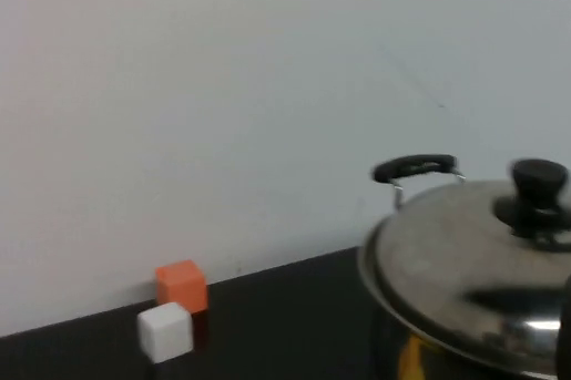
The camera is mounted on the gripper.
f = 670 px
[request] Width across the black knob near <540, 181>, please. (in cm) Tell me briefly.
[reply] Measured across, the black knob near <540, 181> comes to 3.2 cm.
